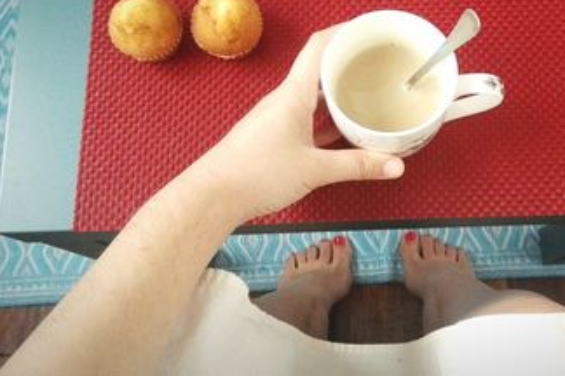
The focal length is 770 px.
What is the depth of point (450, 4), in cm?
61.7
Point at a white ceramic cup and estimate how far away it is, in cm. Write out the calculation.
Pixel: (421, 42)
Edge pixels: (325, 51), (494, 107)
Size in pixels = √((494 - 325)² + (107 - 51)²) = 178 px
Real size ≈ 11.9 cm
Depth = focal length × real size / size in pixels = 770 × 11.9 / 178 = 51.5 cm
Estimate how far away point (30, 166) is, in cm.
58.3
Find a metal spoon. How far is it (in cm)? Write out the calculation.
Pixel: (450, 44)
Edge pixels: (407, 87), (476, 14)
Size in pixels = √((476 - 407)² + (87 - 14)²) = 100 px
Real size ≈ 6.1 cm
Depth = focal length × real size / size in pixels = 770 × 6.1 / 100 = 47.0 cm
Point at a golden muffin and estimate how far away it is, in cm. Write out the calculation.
Pixel: (145, 26)
Edge pixels: (108, 16), (180, 37)
Size in pixels = √((180 - 108)² + (37 - 16)²) = 75 px
Real size ≈ 5.4 cm
Depth = focal length × real size / size in pixels = 770 × 5.4 / 75 = 55.4 cm
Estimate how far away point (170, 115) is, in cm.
58.5
